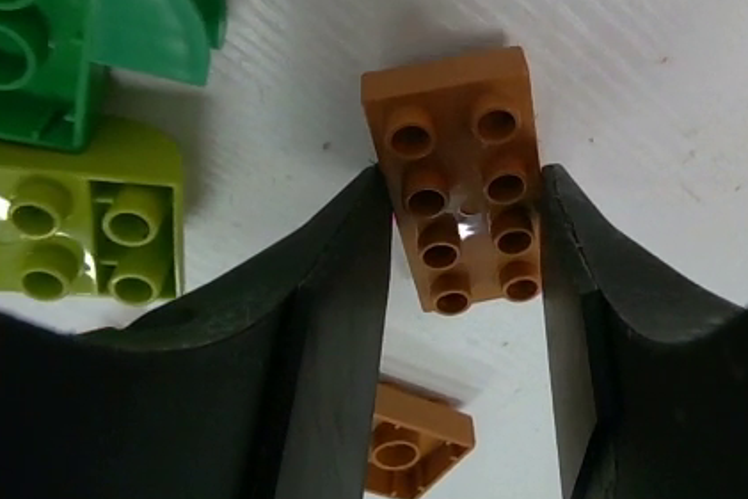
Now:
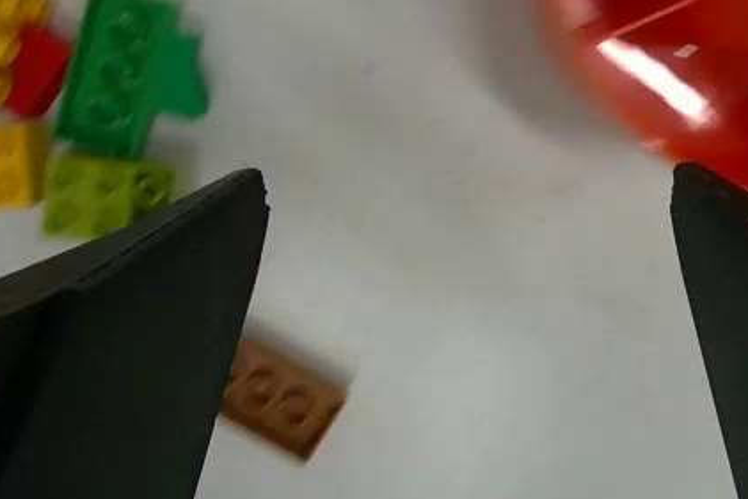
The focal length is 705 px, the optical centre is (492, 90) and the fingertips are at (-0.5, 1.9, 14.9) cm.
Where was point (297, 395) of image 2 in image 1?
[395, 435]
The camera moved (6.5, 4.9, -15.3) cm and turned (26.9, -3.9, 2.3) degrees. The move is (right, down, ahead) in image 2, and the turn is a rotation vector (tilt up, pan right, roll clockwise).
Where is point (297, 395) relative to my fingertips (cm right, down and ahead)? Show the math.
Same point in image 1: (395, 435)
Lens distortion: small
Without the rotation = (395, 435) rotated by (-26.9, 3.9, -2.3) degrees = (439, 1023)
Shift in y = 1023 - 395 = 628 px
Pixels from centre = 1023 - 90 = 933 px
Depth = (focal length * move down - pixels from centre * move ahead) / shift = (705 * 4.9 - 933 * (-15.3)) / 628 = (3454.5 - (-14274.9)) / 628 = 17729.4 / 628 = 28.2 cm
Right of the camera ≈ -7.9 cm
Down from the camera ≈ 12.4 cm
Offset = (right, down, depth) - fingertips = (-7.9, 12.4, 28.2) - (-0.5, 1.9, 14.9) = (-7.4, 10.5, 13.3) cm
Between the fingers? no
